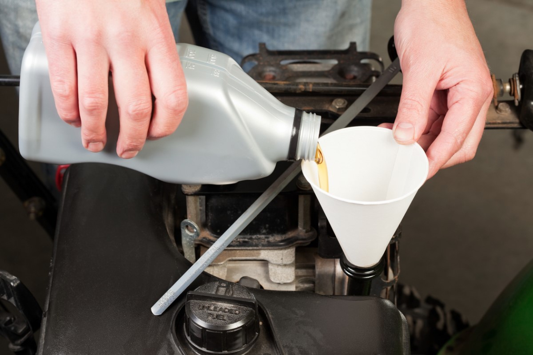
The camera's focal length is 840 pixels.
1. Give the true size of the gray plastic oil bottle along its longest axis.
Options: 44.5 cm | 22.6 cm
22.6 cm
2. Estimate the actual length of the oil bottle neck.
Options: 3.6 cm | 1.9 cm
3.6 cm
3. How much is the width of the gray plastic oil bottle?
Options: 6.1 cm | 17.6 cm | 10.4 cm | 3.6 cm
10.4 cm
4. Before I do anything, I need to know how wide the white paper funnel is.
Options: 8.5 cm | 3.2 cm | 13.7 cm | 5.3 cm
8.5 cm
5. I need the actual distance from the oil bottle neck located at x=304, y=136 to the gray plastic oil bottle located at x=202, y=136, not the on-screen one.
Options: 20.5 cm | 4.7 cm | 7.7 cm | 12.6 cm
7.7 cm
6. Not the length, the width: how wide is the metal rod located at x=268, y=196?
0.9 cm.
